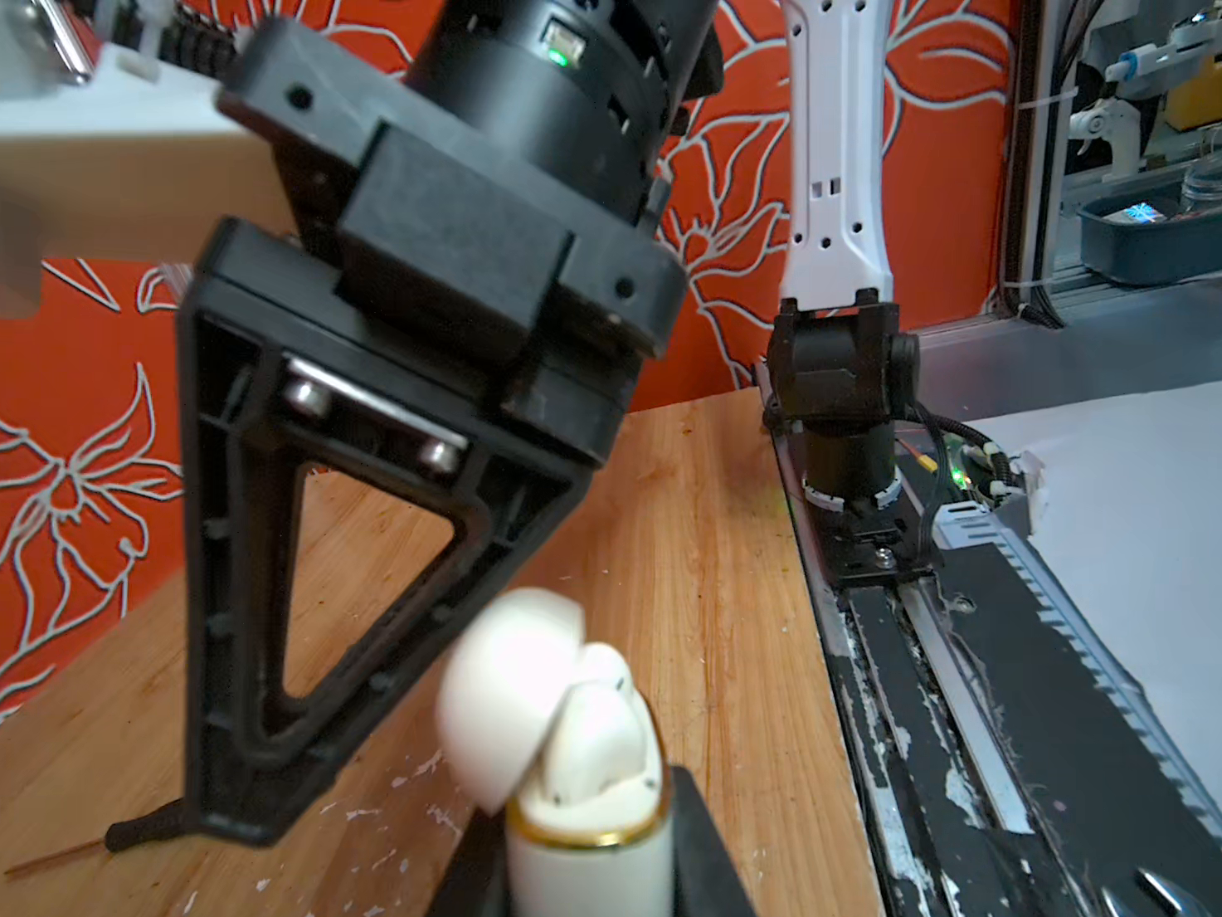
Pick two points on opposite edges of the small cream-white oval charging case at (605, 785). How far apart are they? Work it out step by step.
True size ≈ 2.1 cm
Edges: (506, 819), (666, 765)
Apparent size = sqrt((666 - 506)^2 + (819 - 765)^2) = 169 px
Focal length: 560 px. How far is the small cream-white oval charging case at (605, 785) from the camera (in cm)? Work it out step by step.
Depth = focal length * true size / apparent size = 560 * 2.1 / 169 = 7.0 cm
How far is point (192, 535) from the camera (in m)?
0.085
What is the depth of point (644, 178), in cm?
11.9
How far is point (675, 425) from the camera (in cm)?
63.0
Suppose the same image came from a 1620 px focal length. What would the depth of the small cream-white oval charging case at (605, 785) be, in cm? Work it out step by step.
Depth = focal length * true size / apparent size = 1620 * 2.1 / 169 = 20.1 cm
